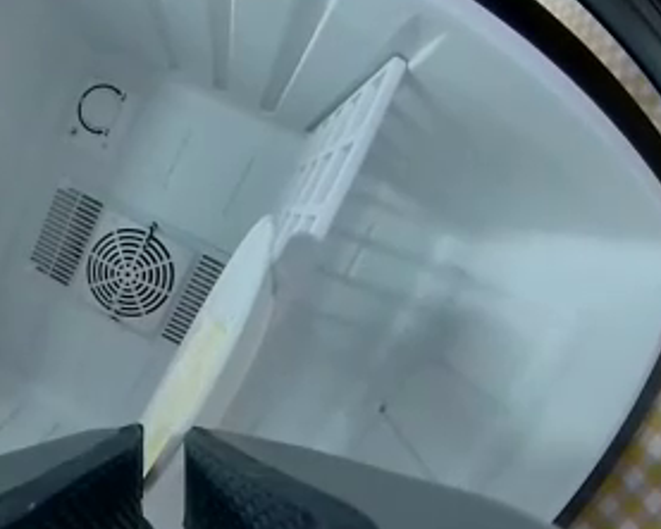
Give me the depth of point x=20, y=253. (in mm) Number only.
248

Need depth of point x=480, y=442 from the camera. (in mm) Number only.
231

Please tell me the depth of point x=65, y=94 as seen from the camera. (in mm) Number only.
237

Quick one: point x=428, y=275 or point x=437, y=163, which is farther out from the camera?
point x=428, y=275

